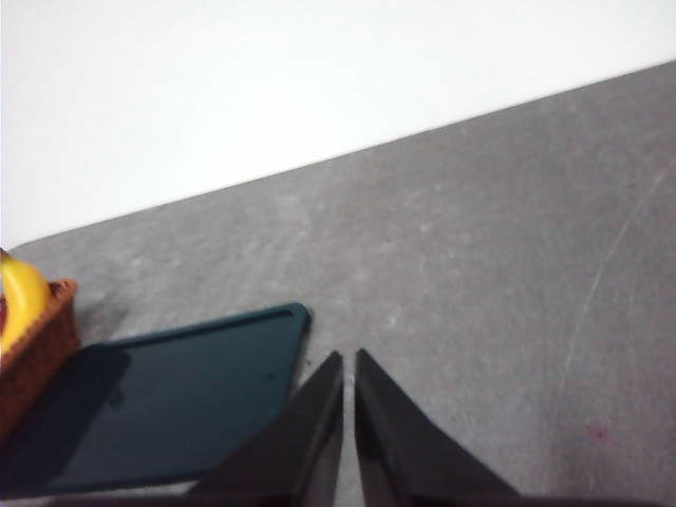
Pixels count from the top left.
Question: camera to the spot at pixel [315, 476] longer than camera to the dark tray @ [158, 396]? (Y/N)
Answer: N.

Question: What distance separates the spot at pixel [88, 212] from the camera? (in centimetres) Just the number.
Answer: 86.0

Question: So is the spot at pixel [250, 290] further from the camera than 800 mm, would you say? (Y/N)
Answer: N.

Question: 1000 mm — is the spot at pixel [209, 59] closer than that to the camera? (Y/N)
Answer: Y.

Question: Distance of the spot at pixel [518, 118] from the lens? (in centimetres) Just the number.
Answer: 63.6

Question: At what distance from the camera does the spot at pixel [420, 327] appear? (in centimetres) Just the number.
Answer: 36.8

